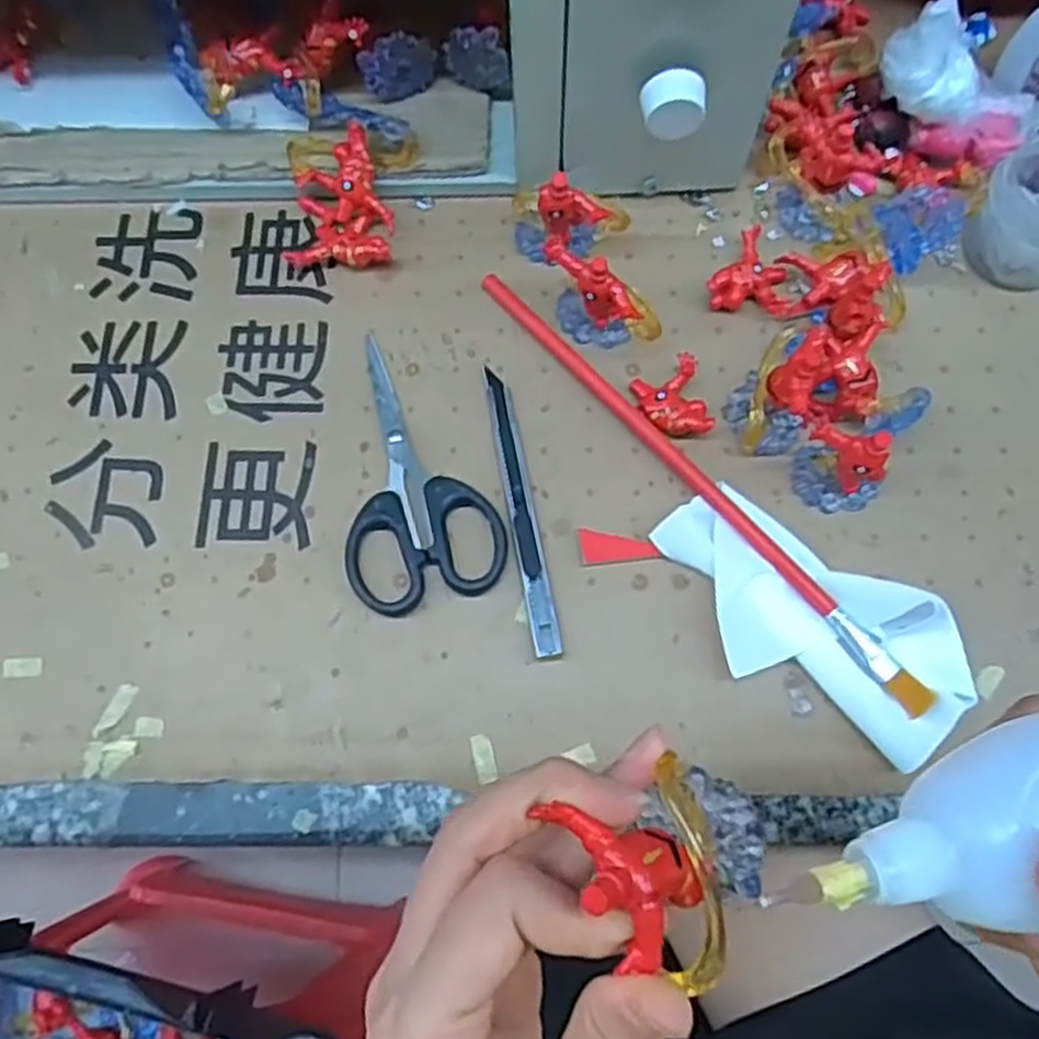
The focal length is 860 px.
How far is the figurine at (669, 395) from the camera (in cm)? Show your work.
Edge pixels: (677, 355), (711, 431)
Physical size across the view ≈ 3.6 cm
Size in pixels = √((711 − 677)² + (431 − 355)²) = 83 px
Depth = focal length × physical size ÷ size in pixels = 860 × 3.6 ÷ 83 = 37.3 cm
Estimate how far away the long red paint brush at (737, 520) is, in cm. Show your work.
Edge pixels: (489, 274), (929, 711)
Physical size across the view ≈ 26.5 cm
Size in pixels = √((929 − 489)² + (711 − 274)²) = 620 px
Depth = focal length × physical size ÷ size in pixels = 860 × 26.5 ÷ 620 = 36.8 cm
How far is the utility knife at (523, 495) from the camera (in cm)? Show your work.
Edge pixels: (494, 371), (552, 659)
Physical size across the view ≈ 12.6 cm
Size in pixels = √((552 − 494)² + (659 − 371)²) = 294 px
Depth = focal length × physical size ÷ size in pixels = 860 × 12.6 ÷ 294 = 36.9 cm
